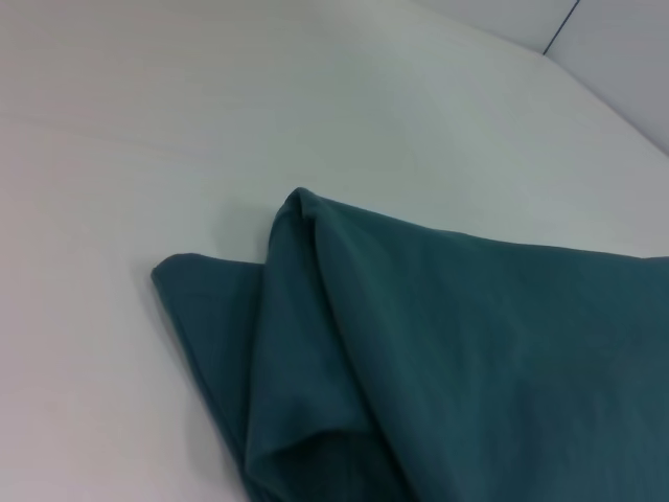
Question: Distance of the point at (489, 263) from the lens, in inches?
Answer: 17.3

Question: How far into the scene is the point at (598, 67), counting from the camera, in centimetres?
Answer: 112.0

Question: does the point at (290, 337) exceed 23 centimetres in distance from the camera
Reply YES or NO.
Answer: YES

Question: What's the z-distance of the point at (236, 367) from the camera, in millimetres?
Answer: 266

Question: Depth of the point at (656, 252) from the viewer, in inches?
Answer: 24.3

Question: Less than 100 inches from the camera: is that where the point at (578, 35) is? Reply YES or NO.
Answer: YES

